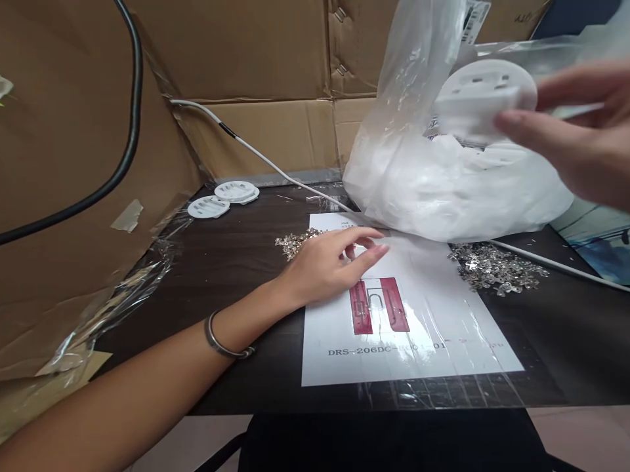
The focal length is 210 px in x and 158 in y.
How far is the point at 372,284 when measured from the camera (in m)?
0.256

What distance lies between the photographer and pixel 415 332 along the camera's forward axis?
210 mm

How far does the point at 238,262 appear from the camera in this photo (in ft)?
1.027

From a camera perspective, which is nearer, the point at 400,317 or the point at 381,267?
the point at 400,317

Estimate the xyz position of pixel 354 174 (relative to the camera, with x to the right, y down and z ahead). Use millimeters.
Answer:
(59, -118, 293)

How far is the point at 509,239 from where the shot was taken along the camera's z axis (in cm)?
28.5

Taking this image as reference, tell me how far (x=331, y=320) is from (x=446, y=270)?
0.564ft

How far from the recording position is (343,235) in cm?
20.2

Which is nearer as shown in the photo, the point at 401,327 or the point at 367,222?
the point at 401,327

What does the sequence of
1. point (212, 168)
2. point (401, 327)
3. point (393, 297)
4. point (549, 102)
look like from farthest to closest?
point (212, 168), point (393, 297), point (401, 327), point (549, 102)

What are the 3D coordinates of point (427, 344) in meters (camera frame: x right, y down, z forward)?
(0.116, 0.149, 0.199)

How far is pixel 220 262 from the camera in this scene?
317 mm

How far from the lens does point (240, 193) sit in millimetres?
407

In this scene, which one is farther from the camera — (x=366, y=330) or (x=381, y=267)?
(x=381, y=267)

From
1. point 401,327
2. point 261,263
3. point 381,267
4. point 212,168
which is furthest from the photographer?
point 212,168

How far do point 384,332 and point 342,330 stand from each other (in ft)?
0.148

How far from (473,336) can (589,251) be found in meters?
0.241

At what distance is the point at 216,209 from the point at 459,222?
395mm

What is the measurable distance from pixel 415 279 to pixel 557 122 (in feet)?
0.735

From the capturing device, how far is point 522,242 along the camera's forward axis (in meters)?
0.275

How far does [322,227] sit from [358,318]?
18.8 centimetres

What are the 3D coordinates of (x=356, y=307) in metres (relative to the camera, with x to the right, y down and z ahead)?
(0.050, 0.111, 0.237)

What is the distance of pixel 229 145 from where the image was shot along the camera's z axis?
1.302 feet
